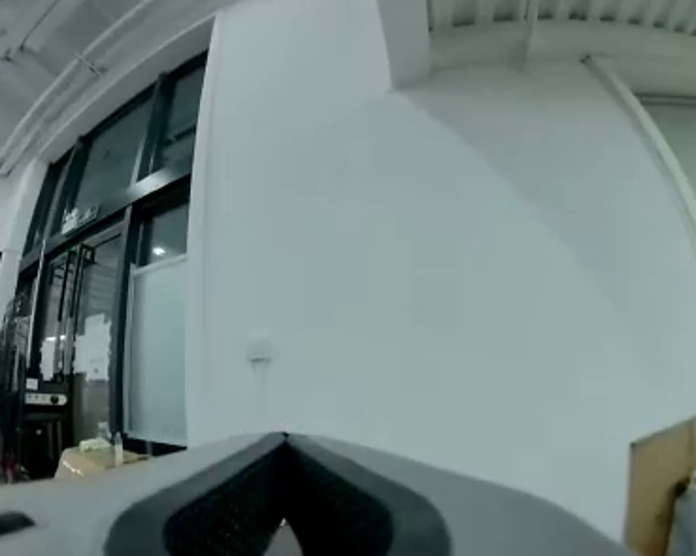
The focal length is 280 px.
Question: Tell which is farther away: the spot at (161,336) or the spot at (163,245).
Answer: The spot at (163,245).

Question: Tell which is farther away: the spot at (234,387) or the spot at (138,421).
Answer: The spot at (138,421).

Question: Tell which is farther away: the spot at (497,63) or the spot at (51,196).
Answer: The spot at (51,196).

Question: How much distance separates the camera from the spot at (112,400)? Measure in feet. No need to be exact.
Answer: Roughly 5 feet.

